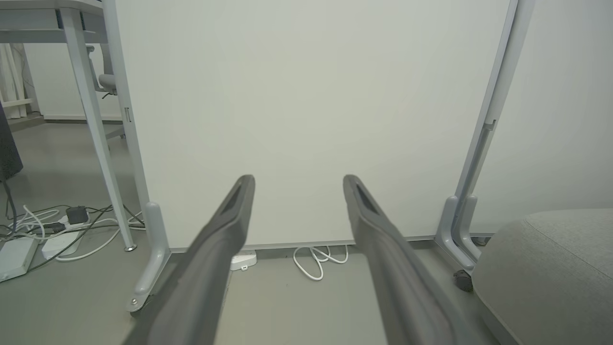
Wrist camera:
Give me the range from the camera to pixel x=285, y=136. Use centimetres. 64 cm
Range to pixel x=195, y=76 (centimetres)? 56 cm
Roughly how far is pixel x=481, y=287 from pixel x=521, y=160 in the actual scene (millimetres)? 485 mm
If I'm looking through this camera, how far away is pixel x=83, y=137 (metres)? 2.01 m
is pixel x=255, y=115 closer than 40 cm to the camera nope
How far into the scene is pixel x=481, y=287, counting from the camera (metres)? 0.56 m
